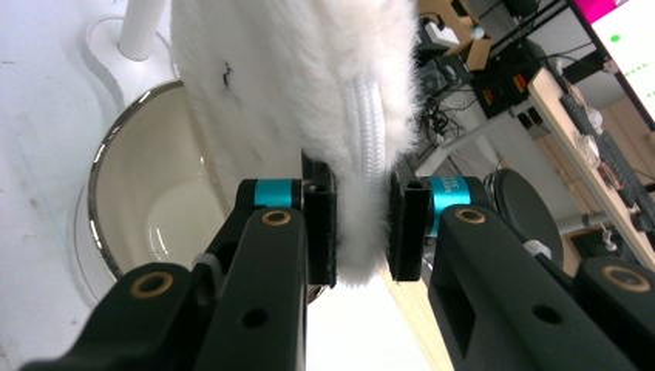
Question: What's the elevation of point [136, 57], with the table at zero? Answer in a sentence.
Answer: It's 0.018 meters up.

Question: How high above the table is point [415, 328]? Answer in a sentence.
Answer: It's 0.000 meters up.

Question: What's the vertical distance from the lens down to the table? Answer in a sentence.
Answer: The camera is at 0.227 meters.

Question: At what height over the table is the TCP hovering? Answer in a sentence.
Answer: The drop is 0.152 meters.

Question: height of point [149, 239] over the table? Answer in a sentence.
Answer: It's 0.016 meters up.

